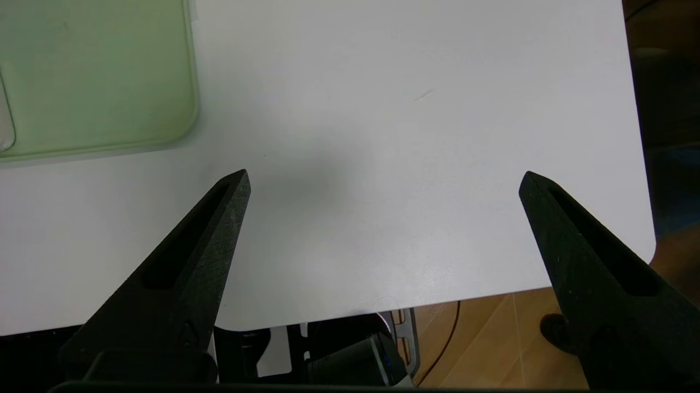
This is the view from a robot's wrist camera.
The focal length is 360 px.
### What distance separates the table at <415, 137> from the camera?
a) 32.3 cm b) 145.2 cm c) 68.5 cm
a) 32.3 cm

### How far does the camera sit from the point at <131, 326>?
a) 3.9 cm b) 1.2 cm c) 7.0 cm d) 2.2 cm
c) 7.0 cm

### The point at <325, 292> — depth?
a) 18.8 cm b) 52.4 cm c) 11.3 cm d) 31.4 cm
d) 31.4 cm

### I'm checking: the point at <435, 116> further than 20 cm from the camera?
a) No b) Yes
b) Yes

